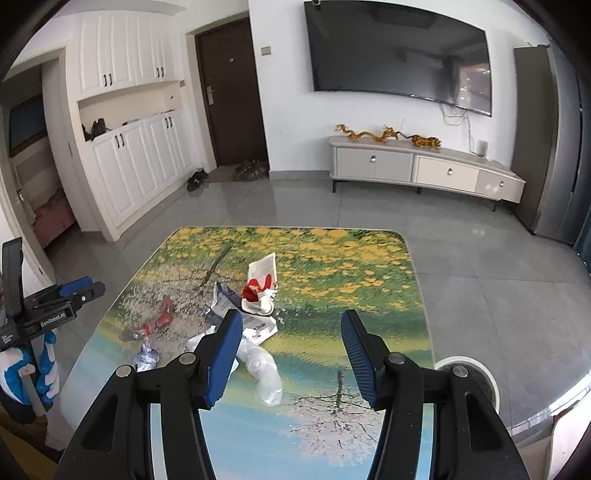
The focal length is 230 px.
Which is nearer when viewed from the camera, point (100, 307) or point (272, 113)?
point (100, 307)

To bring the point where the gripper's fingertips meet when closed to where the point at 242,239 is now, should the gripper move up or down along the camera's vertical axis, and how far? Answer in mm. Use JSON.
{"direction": "up", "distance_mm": 78}

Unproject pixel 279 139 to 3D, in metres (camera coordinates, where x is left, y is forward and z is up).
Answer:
(0.111, 1.846, 1.063)

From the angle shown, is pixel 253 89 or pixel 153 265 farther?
pixel 253 89

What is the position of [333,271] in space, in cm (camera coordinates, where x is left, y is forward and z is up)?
(-7.5, 40.2, -2.6)

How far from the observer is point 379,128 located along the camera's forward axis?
1555mm

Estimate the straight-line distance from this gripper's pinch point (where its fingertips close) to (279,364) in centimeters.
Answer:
18.1

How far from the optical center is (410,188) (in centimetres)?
174.5

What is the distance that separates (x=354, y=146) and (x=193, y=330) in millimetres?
1582

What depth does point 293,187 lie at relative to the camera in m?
1.899

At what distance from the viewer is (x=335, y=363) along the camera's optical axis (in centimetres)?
26.8

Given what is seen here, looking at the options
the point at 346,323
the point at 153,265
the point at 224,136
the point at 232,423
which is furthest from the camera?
the point at 224,136

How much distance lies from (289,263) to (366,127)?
1.692 m

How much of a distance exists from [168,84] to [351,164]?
2.381m

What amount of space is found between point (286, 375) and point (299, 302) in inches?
4.86

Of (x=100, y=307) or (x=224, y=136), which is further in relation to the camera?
(x=224, y=136)

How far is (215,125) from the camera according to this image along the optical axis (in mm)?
2410

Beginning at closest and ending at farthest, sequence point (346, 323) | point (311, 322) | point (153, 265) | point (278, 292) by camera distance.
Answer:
point (346, 323) < point (311, 322) < point (278, 292) < point (153, 265)

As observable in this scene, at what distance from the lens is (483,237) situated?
1146 millimetres

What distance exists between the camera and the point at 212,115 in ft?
7.624

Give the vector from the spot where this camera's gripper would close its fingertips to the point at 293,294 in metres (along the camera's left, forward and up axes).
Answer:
(-0.002, 0.240, -0.025)

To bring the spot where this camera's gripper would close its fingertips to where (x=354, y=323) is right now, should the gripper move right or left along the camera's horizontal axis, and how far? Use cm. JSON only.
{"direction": "right", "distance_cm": 2.8}

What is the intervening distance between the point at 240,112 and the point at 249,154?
56.1 cm

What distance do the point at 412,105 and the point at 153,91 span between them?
271.8cm

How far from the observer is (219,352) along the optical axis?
81 millimetres

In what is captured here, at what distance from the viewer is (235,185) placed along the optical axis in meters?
2.116

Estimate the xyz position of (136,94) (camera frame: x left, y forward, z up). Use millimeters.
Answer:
(1678, 1535, 1761)
